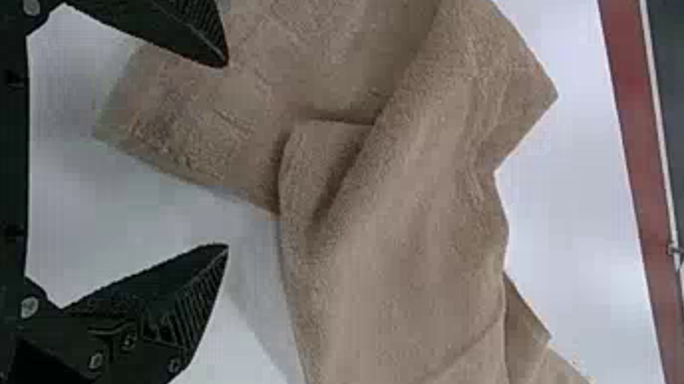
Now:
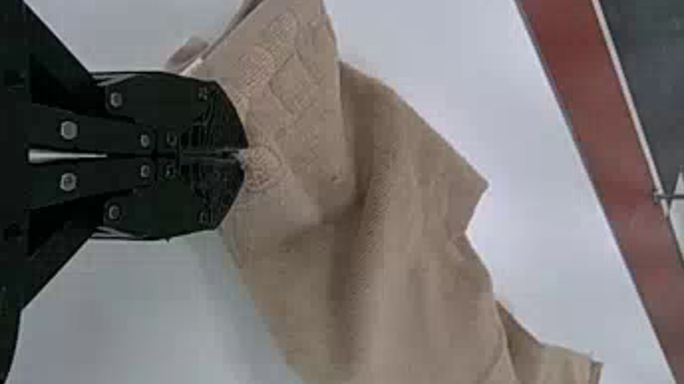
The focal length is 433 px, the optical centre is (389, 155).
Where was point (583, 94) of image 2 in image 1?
hidden
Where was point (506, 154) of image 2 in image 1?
[558, 155]
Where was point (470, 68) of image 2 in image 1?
[539, 51]
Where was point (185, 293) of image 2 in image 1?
[182, 220]
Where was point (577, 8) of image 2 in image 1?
[628, 41]
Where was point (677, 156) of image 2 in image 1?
out of view
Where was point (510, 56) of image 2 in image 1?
[581, 50]
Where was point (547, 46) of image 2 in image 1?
hidden
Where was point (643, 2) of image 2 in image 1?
out of view
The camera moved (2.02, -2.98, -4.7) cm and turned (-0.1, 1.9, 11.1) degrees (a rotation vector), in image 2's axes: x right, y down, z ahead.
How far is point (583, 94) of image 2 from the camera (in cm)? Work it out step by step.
In image 1: hidden, so can't triangulate
Depth ≈ 255.8 cm
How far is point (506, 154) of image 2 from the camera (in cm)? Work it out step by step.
In image 1: (558, 155)
Lens distortion: small
Corrected for the turn = (558, 155) rotated by (0.1, -1.9, -11.1) degrees = (539, 123)
Shift in x = 539 − 506 = 33 px
Pixels from centre = 539 − 389 = 150 px
Depth = (focal length × move right − pixels from centre × move ahead) ÷ shift = (433 × 2.02 − 150 × (-4.7)) ÷ 33 = (874.66 − (-705)) ÷ 33 = 1579.66 ÷ 33 = 47.9 cm
